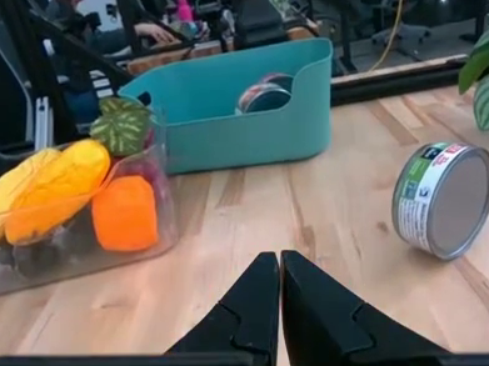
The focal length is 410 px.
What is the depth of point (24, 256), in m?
0.369
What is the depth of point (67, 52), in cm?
65.5
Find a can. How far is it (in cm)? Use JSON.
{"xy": [444, 197], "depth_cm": 28.0}
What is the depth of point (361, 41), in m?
4.437
